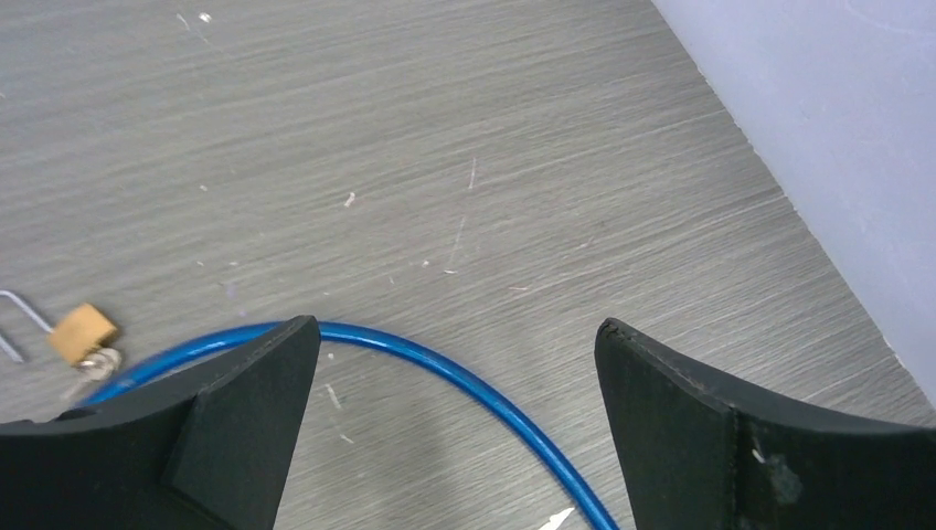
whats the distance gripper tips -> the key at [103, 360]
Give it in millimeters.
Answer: 247 millimeters.
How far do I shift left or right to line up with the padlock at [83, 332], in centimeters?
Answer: Left by 21.9 centimeters.
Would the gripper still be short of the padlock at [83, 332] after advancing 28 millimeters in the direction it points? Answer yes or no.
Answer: Yes.
